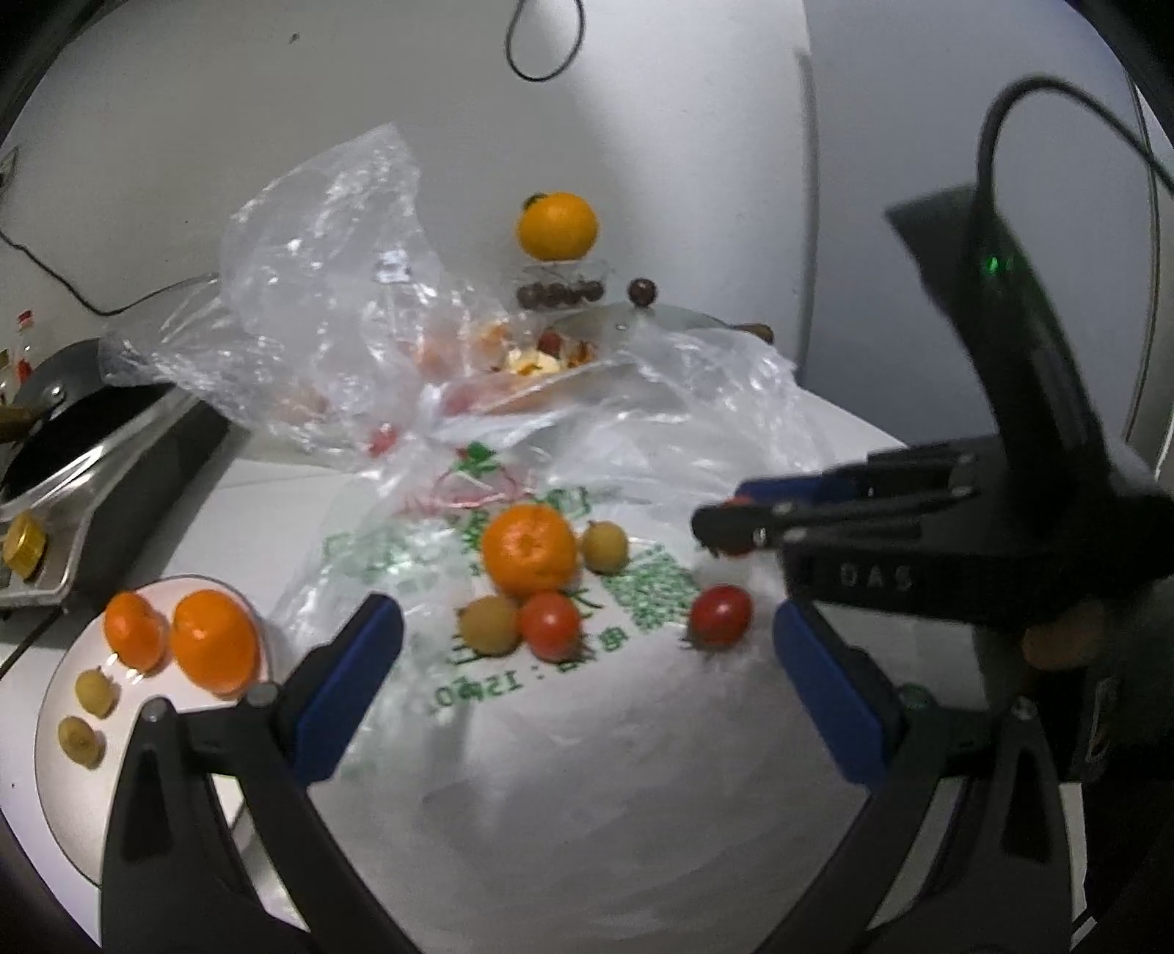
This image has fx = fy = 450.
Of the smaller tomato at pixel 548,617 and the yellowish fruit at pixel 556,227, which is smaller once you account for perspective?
the smaller tomato
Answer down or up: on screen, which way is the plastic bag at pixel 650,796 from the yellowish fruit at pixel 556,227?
down
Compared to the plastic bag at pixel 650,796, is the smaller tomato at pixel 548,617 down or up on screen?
up
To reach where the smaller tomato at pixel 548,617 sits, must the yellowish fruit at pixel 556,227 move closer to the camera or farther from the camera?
closer
